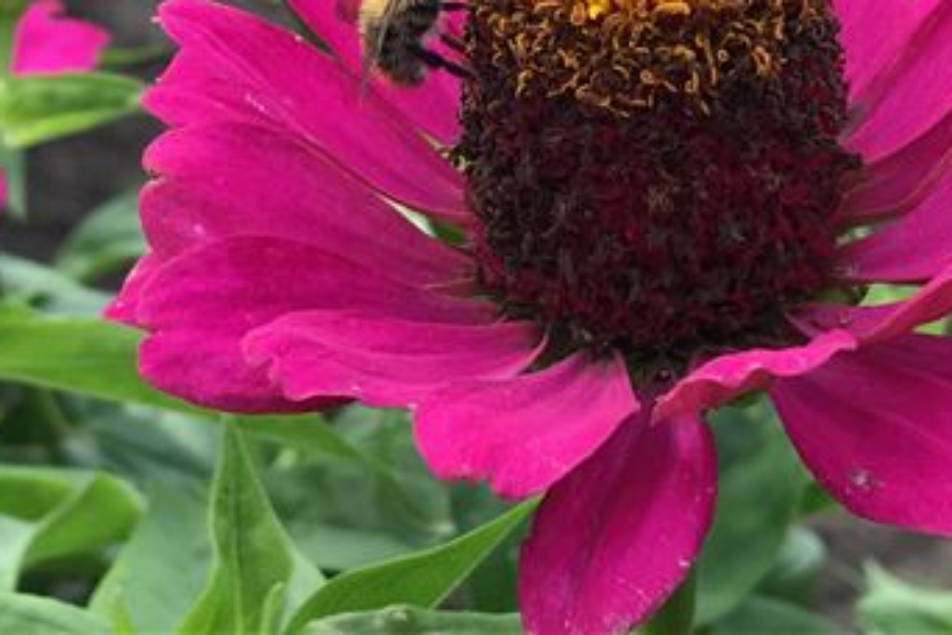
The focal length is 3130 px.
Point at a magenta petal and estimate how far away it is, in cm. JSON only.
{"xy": [279, 201], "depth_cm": 24.7}
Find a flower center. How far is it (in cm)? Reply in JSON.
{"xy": [655, 101], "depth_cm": 24.2}
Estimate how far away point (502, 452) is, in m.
0.217
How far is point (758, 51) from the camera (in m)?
0.241
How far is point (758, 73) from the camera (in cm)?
24.2
